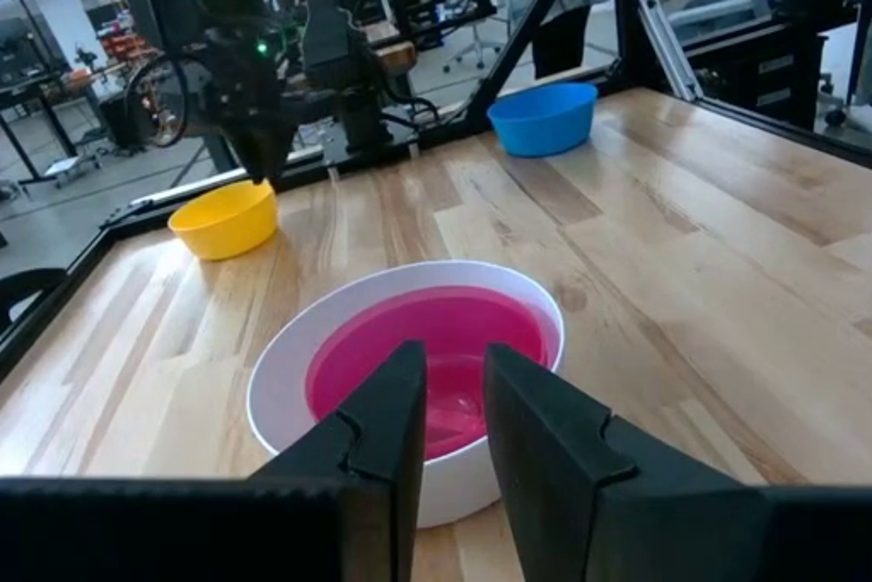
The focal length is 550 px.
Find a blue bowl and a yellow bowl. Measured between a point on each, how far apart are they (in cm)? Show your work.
Blue bowl: at (536, 132), depth ≈ 57.2 cm
Yellow bowl: at (226, 222), depth ≈ 54.9 cm
Offset across the image ≈ 32.9 cm
Depth offset = 57.2 - 54.9 = 2.3 cm
Straight-line distance = sqrt(offset across the image^2 + depth offset^2) = sqrt(32.9^2 + 2.3^2) = 33.0 cm
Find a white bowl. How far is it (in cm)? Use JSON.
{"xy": [461, 490], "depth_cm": 22.5}
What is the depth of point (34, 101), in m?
3.584
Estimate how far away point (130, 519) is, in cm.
3.4
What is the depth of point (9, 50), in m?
3.411
